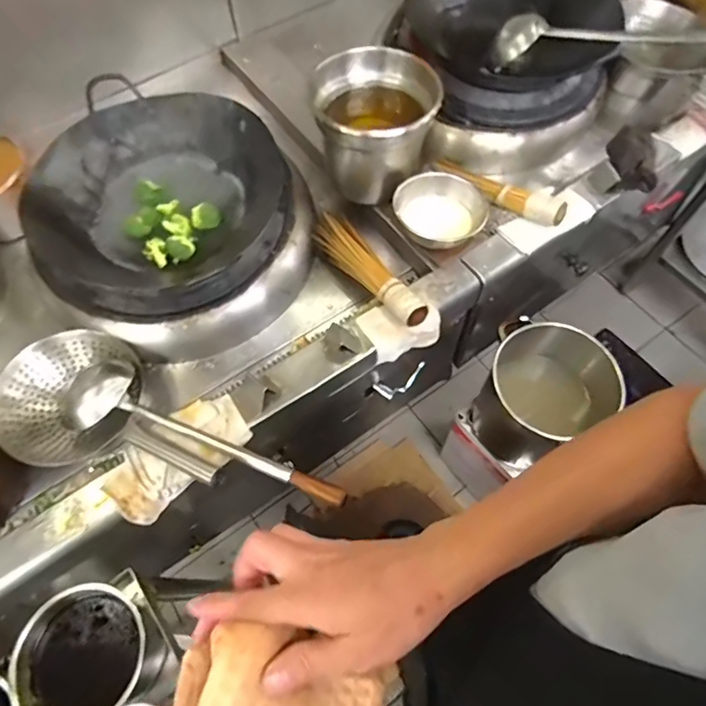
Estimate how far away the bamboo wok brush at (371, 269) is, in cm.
89.6
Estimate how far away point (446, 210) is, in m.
0.90
